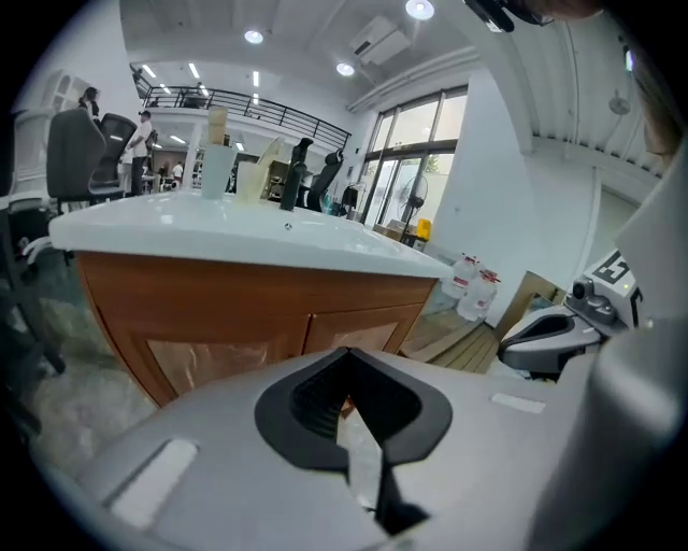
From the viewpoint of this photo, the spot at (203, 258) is 0.11 m away.
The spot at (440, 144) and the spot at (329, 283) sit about 4.12 m from each other.
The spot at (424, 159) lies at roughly 2.98 m from the camera.
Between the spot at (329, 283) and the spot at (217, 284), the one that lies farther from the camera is the spot at (329, 283).
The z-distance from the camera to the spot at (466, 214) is 2.15 m.
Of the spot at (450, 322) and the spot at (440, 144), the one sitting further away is the spot at (440, 144).
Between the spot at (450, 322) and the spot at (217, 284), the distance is 1.70 m.
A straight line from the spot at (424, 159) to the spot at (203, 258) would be 4.23 m long.
